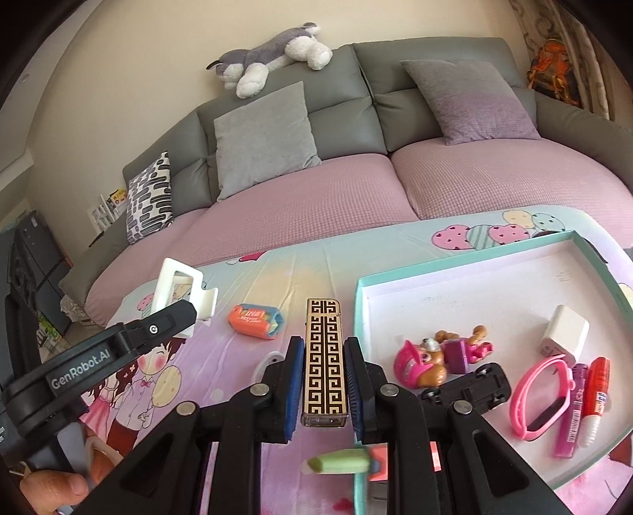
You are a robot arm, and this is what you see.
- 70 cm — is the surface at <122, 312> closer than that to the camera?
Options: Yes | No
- Yes
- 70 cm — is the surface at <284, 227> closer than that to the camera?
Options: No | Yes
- Yes
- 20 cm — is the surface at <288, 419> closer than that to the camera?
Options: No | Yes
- Yes
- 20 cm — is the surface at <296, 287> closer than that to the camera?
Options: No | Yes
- No
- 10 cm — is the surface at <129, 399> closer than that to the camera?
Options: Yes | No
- No
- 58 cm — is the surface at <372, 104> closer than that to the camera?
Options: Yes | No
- No
